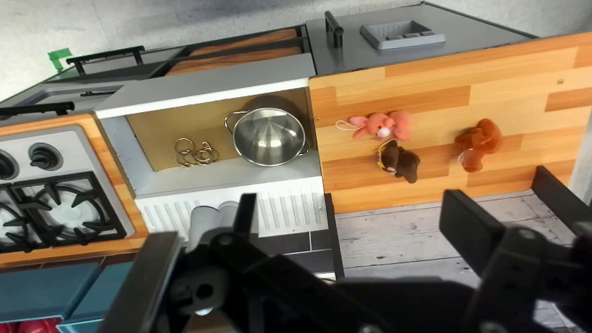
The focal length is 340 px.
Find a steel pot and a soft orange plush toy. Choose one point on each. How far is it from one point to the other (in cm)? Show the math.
Steel pot: at (270, 141), depth ≈ 59.4 cm
Soft orange plush toy: at (479, 142), depth ≈ 47.3 cm
Difference across the image ≈ 30.1 cm
Depth difference = 59.4 - 47.3 = 12.1 cm
Straight-line distance = √(difference across the image² + depth difference²) = √(30.1² + 12.1²) = 32.4 cm
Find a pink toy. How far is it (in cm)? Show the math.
Pixel: (377, 125)
Edge pixels: (357, 125), (394, 125)
Size in the image = 394 - 357 = 37 px
Real size ≈ 5.3 cm
Distance from the camera = focal length · real size / size in the image = 340 · 5.3 / 37 = 48.7 cm
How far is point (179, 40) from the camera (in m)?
1.00
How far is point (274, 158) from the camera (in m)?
0.60
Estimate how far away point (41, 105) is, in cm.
55.7
